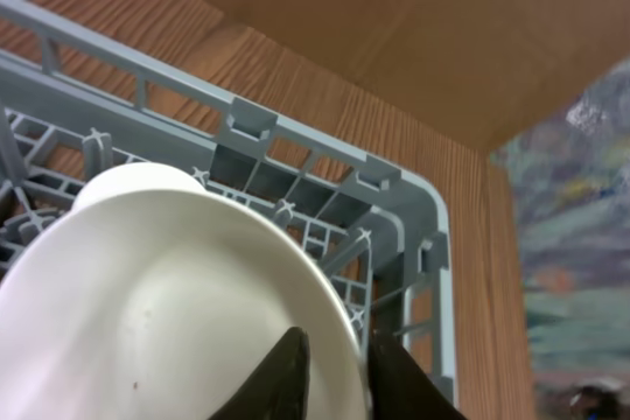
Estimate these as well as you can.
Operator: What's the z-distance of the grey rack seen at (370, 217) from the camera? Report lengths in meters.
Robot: 0.303
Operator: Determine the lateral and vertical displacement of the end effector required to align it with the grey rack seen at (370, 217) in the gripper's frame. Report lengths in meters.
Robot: 0.025 to the right and 0.062 down
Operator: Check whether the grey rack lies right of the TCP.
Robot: yes
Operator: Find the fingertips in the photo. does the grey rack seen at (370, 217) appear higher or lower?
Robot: higher
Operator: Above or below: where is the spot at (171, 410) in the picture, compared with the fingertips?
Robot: below
